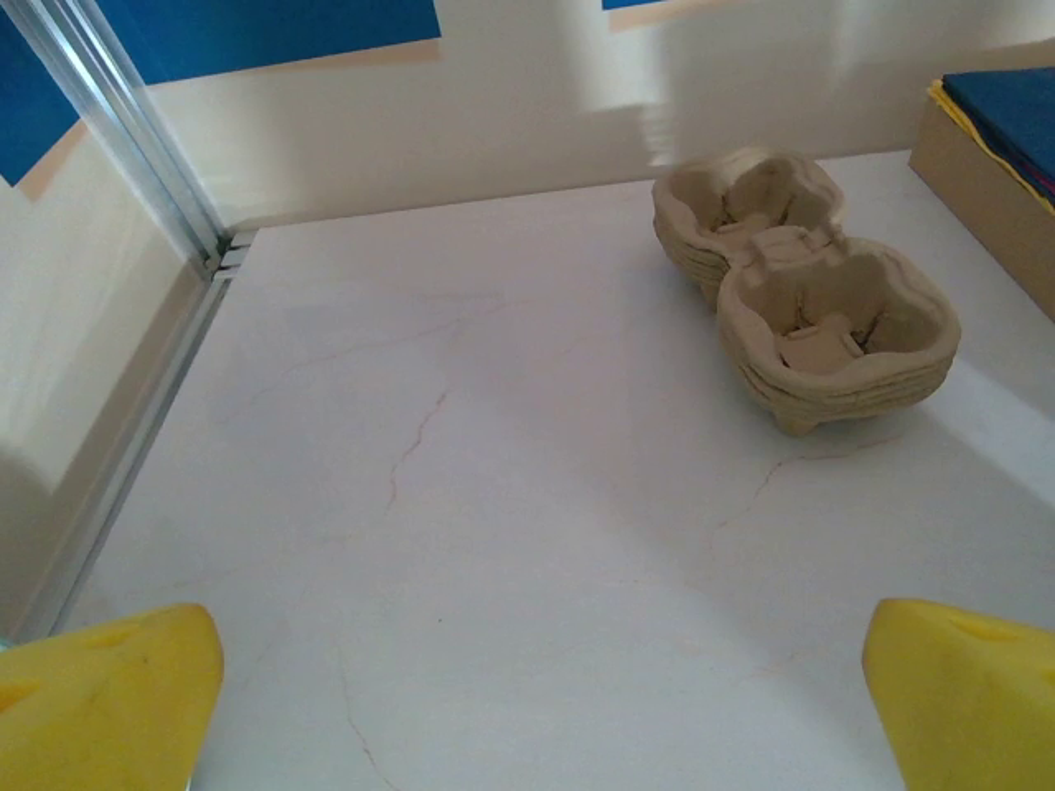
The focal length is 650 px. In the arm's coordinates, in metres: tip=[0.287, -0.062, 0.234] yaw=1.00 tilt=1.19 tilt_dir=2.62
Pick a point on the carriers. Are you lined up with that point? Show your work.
Carriers: at (808, 313)
Spot straight below the gripper: below the picture
Gap right in the picture ≈ 0.138 m
Gap up in the picture ≈ 0.249 m
Picture right, in the arm's axes = (cos(yaw), sin(yaw)) = (cos(1.00), sin(1.00)) = (0.540, 0.841)
Picture up, in the arm's axes = (-sin(yaw), cos(yaw)) = (-0.841, 0.540)
Move = gap right · picture right + gap up · picture up = 0.138 · (0.540, 0.841) + 0.249 · (-0.841, 0.540) = (-0.135, 0.251) m
Target = tip + move = (0.287, -0.062) + (-0.135, 0.251) = (0.152, 0.189) m
Distance to move = √((-0.135)² + 0.251²) = 0.285 m
Lined up (within 0.02 m)? 0.285 ≥ 0.02, so no
